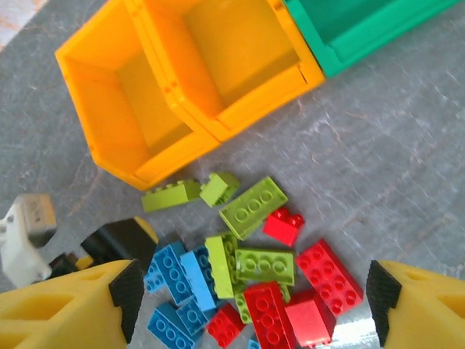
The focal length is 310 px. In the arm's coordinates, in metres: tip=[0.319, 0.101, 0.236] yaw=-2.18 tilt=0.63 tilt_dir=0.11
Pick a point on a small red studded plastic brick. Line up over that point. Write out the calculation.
Small red studded plastic brick: at (321, 266)
Where the gripper would land: (352, 196)
Gap right in the image ≈ -0.025 m
Gap up in the image ≈ -0.067 m
Image right, in the arm's axes = (cos(yaw), sin(yaw)) = (cos(-2.18), sin(-2.18)) = (-0.572, -0.820)
Image up, in the arm's axes = (-sin(yaw), cos(yaw)) = (0.820, -0.572)
Move = gap right × image right + gap up × image up = -0.025 × (-0.572, -0.820) + (-0.067) × (0.820, -0.572) = (-0.041, 0.059) m
Goal = tip + move = (0.319, 0.101) + (-0.041, 0.059) = (0.278, 0.160) m
Distance to move = √((-0.041)² + 0.059²) = 0.072 m
Lined up already (within 0.02 m)? 0.072 ≥ 0.02, so no
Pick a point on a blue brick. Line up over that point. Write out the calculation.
Blue brick: at (195, 262)
Where the gripper would land: (352, 196)
Gap right in the image ≈ -0.159 m
Gap up in the image ≈ -0.077 m
Image right, in the arm's axes = (cos(yaw), sin(yaw)) = (cos(-2.18), sin(-2.18)) = (-0.572, -0.820)
Image up, in the arm's axes = (-sin(yaw), cos(yaw)) = (0.820, -0.572)
Move = gap right × image right + gap up × image up = -0.159 × (-0.572, -0.820) + (-0.077) × (0.820, -0.572) = (0.028, 0.174) m
Goal = tip + move = (0.319, 0.101) + (0.028, 0.174) = (0.347, 0.275) m
Distance to move = √(0.028² + 0.174²) = 0.176 m
Lined up already (within 0.02 m)? 0.176 ≥ 0.02, so no
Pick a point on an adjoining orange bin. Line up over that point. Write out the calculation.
Adjoining orange bin: at (141, 141)
Where the gripper would land: (352, 196)
Gap right in the image ≈ -0.251 m
Gap up in the image ≈ 0.058 m
Image right, in the arm's axes = (cos(yaw), sin(yaw)) = (cos(-2.18), sin(-2.18)) = (-0.572, -0.820)
Image up, in the arm's axes = (-sin(yaw), cos(yaw)) = (0.820, -0.572)
Move = gap right × image right + gap up × image up = -0.251 × (-0.572, -0.820) + 0.058 × (0.820, -0.572) = (0.191, 0.173) m
Goal = tip + move = (0.319, 0.101) + (0.191, 0.173) = (0.510, 0.274) m
Distance to move = √(0.191² + 0.173²) = 0.258 m
Lined up already (within 0.02 m)? 0.258 ≥ 0.02, so no
